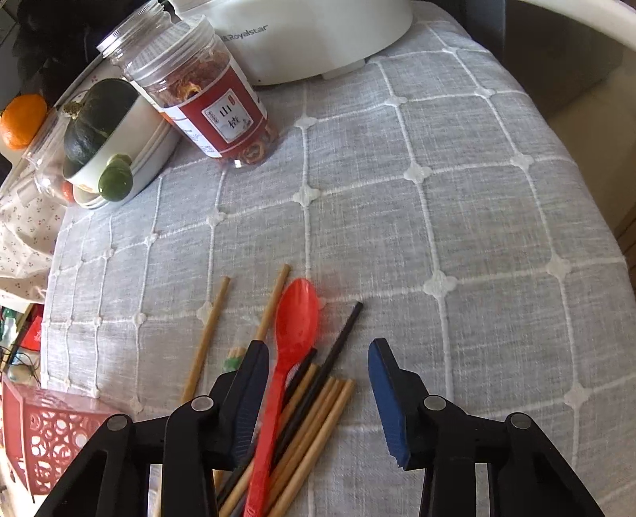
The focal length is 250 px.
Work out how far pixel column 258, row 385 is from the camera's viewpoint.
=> Estimated at 9.6 centimetres.
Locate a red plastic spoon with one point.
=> column 292, row 342
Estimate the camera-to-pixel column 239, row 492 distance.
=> I'd say 12.9 centimetres.
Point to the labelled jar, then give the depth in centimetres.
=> column 210, row 103, 15.2 centimetres
